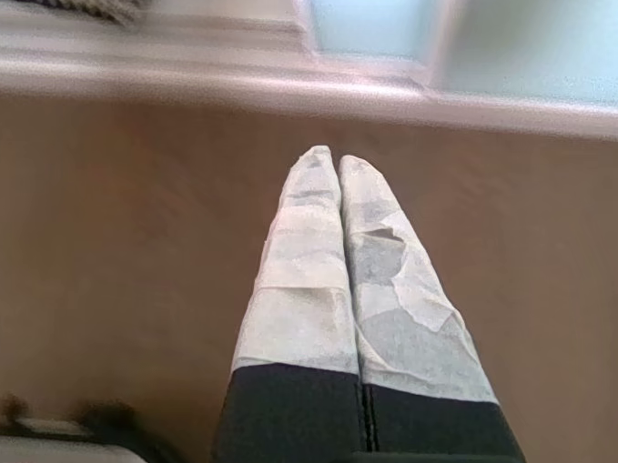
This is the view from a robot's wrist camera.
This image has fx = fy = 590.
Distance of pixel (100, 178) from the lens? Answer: 89.4 cm or so.
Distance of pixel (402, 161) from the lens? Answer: 86.2 cm or so.
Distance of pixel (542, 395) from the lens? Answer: 81.3 cm or so.
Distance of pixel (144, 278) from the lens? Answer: 86.9 cm or so.
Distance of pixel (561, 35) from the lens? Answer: 60.1 cm or so.
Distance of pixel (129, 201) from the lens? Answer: 88.6 cm or so.
